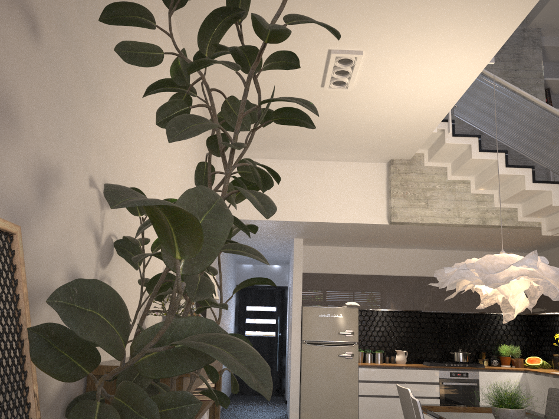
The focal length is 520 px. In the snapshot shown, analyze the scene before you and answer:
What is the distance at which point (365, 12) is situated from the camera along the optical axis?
12.2ft

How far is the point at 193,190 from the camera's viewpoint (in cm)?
109

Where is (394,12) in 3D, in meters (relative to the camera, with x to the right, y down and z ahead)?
(0.80, -1.38, 3.72)

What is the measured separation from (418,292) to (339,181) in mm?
2468

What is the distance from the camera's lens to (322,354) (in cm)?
744

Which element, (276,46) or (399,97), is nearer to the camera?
(276,46)

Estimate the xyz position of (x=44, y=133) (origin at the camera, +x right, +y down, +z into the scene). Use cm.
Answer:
(-79, -25, 178)

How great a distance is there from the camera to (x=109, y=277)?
2496mm

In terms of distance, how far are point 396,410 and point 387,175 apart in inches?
134

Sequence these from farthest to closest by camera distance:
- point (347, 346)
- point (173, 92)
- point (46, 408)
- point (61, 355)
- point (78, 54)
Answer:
1. point (347, 346)
2. point (173, 92)
3. point (78, 54)
4. point (46, 408)
5. point (61, 355)

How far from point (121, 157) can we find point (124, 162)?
6cm

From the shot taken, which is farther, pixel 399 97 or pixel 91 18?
pixel 399 97

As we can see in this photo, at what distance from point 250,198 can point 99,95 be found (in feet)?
4.45

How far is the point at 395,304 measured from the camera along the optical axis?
7973 millimetres

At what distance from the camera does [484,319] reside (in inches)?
326

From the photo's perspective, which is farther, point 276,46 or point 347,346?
point 347,346

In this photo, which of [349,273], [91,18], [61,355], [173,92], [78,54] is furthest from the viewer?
[349,273]

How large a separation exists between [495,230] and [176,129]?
6410 mm

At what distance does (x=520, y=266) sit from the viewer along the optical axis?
150 inches

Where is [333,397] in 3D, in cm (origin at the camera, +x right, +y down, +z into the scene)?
(77, 268, 730)

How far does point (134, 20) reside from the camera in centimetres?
177

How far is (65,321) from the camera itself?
2.73 feet

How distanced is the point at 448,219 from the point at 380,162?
1.14m
